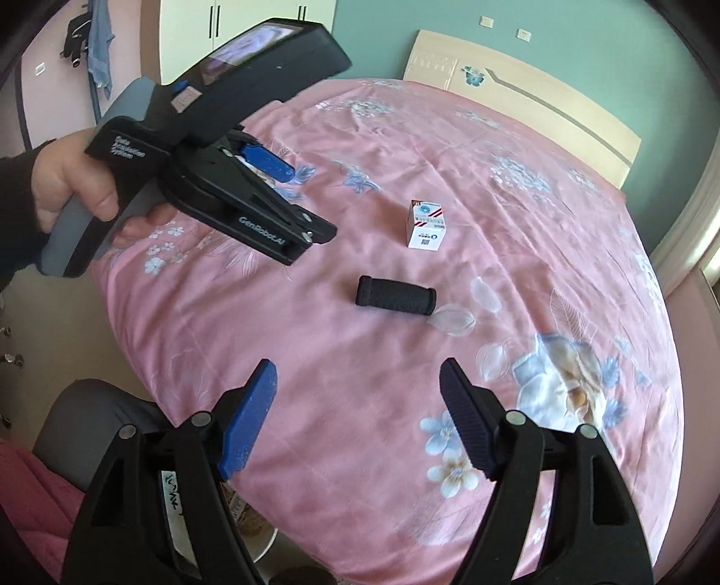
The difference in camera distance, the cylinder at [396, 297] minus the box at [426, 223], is -0.06 meters.
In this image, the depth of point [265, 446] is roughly 0.20 meters.
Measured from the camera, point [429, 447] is 0.21 meters away.
